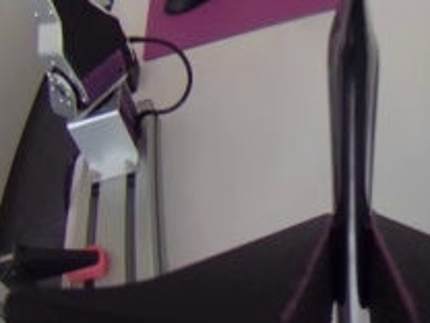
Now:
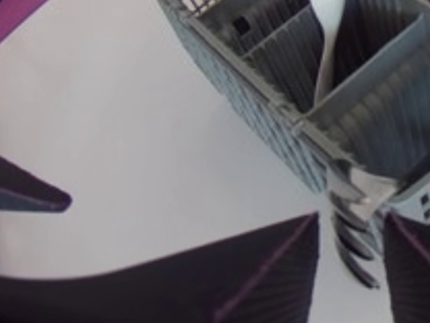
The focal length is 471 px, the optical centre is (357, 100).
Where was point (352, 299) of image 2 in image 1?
out of view
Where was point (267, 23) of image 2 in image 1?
out of view
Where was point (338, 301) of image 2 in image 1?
out of view
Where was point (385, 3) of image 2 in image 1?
out of view
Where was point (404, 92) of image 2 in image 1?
out of view
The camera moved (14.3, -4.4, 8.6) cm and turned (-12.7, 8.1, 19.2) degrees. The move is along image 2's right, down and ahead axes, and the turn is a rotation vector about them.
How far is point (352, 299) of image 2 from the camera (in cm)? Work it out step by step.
In image 1: out of view, so can't triangulate
Estimated depth ≈ 24.4 cm
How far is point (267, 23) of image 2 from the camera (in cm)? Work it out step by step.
In image 1: out of view, so can't triangulate
Estimated depth ≈ 26.6 cm
